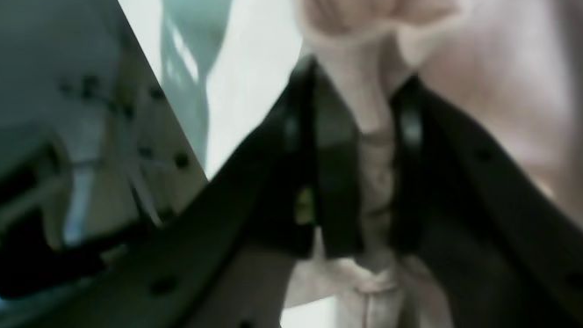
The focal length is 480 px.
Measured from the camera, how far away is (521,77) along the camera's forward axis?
13.1 cm

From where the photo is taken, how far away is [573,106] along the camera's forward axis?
0.401ft

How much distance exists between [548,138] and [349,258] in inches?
2.81

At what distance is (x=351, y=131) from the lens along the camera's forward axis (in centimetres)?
9.2

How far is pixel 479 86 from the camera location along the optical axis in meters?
0.139

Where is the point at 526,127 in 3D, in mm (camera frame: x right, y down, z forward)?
(69, -10, 132)

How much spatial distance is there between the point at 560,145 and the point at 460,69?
37mm

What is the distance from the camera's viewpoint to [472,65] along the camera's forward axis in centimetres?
13.9

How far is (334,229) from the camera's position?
99 millimetres

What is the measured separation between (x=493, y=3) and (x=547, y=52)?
0.071ft

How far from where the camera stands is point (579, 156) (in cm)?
12.3

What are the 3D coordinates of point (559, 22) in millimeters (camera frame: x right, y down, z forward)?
(74, -39, 121)

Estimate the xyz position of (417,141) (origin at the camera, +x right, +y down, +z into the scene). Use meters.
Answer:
(0.025, -0.004, 0.092)

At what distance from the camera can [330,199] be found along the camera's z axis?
0.096 metres

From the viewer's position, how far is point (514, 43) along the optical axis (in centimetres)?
13.0

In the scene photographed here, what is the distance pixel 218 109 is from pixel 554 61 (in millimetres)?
166
